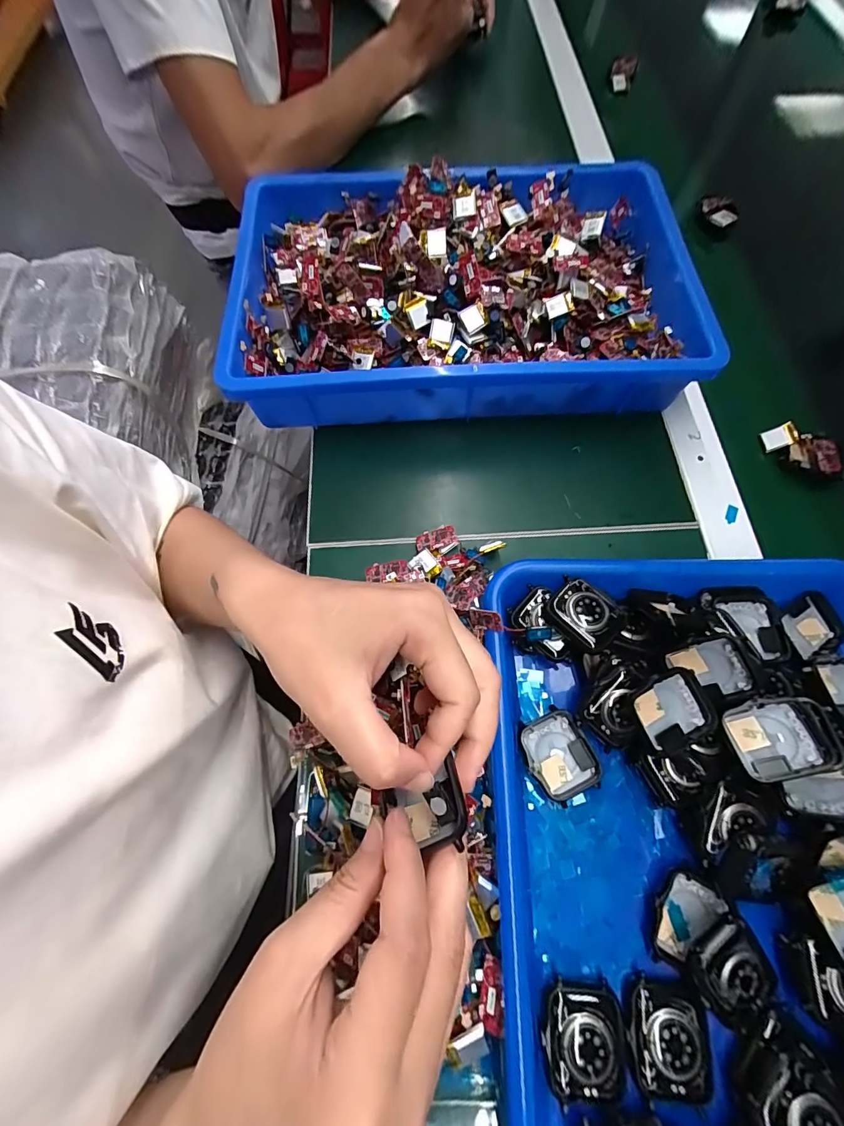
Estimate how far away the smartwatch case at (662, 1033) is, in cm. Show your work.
Edges: (661, 981), (674, 1101)
Real size ≈ 5.7 cm
Apparent size = √((674 − 661)² + (1101 − 981)²) = 121 px
Focal length ≈ 430 px
Distance = focal length × real size / apparent size = 430 × 5.7 / 121 = 20.3 cm
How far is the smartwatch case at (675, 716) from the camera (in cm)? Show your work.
Edges: (655, 679), (692, 743)
Real size ≈ 4.0 cm
Apparent size = √((692 − 655)² + (743 − 679)²) = 74 px
Distance = focal length × real size / apparent size = 430 × 4.0 / 74 = 23.2 cm
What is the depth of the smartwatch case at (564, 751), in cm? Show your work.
Edges: (537, 718), (579, 794)
Real size ≈ 5.0 cm
Apparent size = √((579 − 537)² + (794 − 718)²) = 87 px
Distance = focal length × real size / apparent size = 430 × 5.0 / 87 = 24.7 cm
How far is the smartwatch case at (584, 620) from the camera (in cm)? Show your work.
Edges: (554, 593), (615, 638)
Real size ≈ 4.5 cm
Apparent size = √((615 − 554)² + (638 − 593)²) = 76 px
Distance = focal length × real size / apparent size = 430 × 4.5 / 76 = 25.5 cm
